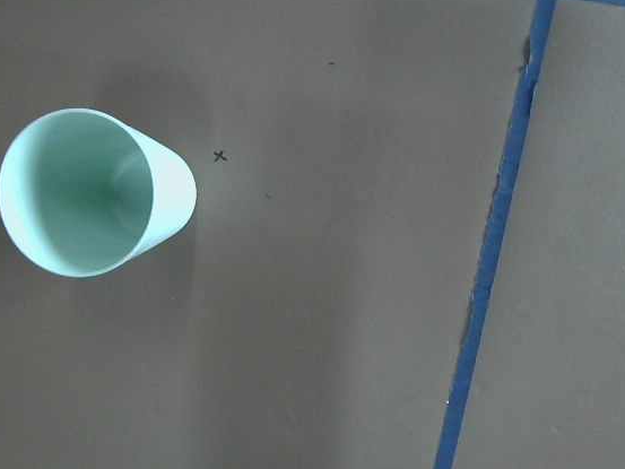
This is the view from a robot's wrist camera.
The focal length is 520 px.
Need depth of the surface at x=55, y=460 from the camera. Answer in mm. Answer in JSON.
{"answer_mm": 340}

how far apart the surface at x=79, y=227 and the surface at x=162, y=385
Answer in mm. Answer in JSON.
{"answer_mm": 111}

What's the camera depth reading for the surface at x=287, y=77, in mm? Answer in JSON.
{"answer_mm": 300}

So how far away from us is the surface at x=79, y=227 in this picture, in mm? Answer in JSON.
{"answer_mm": 284}

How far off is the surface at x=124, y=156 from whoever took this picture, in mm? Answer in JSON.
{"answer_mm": 308}

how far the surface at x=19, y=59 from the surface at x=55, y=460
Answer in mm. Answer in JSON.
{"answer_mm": 255}

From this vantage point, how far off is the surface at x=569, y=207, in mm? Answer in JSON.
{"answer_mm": 288}

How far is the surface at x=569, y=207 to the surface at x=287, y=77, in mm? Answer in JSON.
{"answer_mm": 174}

